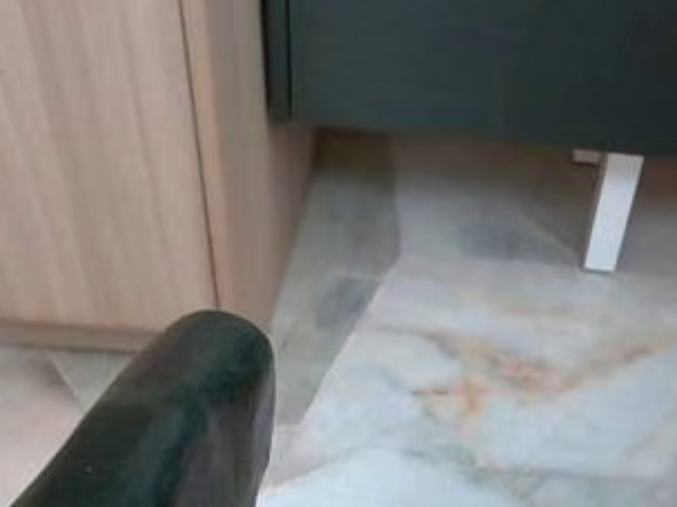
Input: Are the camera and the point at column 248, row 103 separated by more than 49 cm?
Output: Yes.
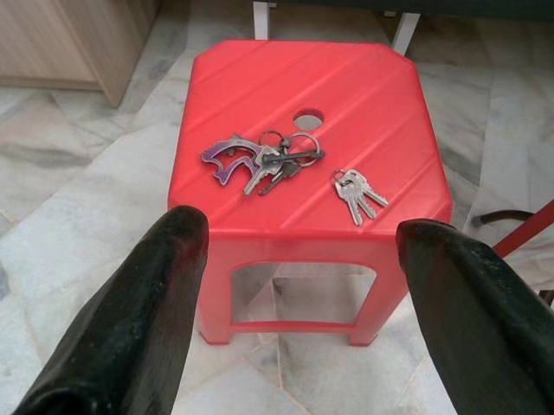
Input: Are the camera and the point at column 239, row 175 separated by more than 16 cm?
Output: Yes.
